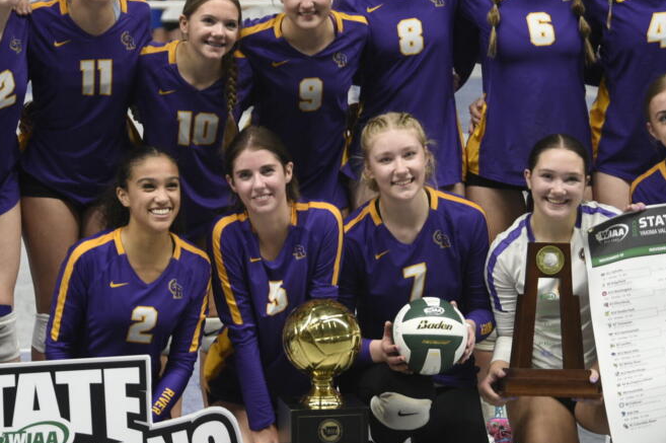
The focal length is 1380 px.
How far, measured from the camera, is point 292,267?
4.12 m

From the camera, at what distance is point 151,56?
4.38 metres

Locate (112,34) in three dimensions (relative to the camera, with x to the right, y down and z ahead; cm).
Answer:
(-70, -59, 433)

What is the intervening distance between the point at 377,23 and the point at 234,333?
3.95 ft

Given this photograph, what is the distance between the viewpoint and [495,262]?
13.7 feet

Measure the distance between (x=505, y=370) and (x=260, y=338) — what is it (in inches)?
29.6

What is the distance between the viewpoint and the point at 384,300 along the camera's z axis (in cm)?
421

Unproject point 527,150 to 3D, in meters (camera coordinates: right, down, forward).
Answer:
(0.64, -0.23, 4.59)

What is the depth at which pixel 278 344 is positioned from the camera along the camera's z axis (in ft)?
13.8

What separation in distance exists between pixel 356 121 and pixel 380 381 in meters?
1.07

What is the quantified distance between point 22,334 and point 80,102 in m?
1.93

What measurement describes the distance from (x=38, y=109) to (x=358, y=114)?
1.11 metres

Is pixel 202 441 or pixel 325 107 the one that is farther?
pixel 325 107

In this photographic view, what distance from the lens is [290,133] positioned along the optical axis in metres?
4.57

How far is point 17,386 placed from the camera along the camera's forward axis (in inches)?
144

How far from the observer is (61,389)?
12.1ft

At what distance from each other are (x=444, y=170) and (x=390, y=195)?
60 centimetres

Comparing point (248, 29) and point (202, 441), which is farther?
point (248, 29)

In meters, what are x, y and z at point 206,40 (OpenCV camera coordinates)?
(-0.39, -0.56, 4.26)

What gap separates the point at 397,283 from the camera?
13.7ft
